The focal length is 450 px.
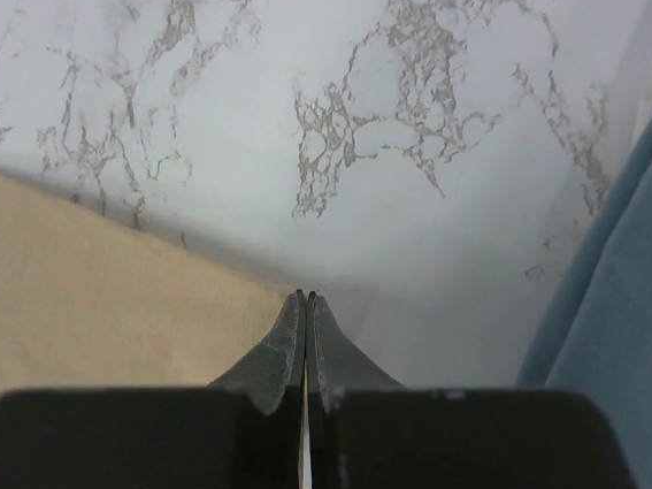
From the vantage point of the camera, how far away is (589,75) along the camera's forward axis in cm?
16.7

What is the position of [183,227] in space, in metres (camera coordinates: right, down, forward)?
(-0.057, -0.007, 0.178)

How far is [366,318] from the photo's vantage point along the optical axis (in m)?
0.170

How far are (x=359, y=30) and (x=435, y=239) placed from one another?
87 mm

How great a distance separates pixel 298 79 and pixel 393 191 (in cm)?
5.8

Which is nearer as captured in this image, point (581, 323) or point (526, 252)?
point (581, 323)

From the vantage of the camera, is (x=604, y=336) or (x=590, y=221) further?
(x=590, y=221)

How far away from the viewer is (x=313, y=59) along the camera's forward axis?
0.579 feet

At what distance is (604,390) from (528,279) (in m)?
0.060

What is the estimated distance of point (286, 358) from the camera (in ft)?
0.310

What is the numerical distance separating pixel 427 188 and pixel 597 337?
7.8 centimetres

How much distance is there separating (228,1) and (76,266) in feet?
0.408

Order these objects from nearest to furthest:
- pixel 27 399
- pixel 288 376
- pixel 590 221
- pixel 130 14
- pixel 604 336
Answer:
pixel 27 399 < pixel 288 376 < pixel 604 336 < pixel 590 221 < pixel 130 14

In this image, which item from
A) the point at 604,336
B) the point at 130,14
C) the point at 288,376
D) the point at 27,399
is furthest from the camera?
the point at 130,14

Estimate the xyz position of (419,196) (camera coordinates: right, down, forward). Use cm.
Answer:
(3.5, -1.8, 17.0)

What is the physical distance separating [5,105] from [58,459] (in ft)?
0.693

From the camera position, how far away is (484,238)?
16.7 centimetres

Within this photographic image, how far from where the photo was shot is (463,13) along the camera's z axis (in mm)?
172

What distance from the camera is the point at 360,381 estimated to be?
82mm

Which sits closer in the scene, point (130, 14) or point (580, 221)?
point (580, 221)

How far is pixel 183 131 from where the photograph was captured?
7.09 inches

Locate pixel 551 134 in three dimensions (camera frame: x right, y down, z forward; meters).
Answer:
(0.083, -0.041, 0.167)

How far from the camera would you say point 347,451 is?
0.033 m
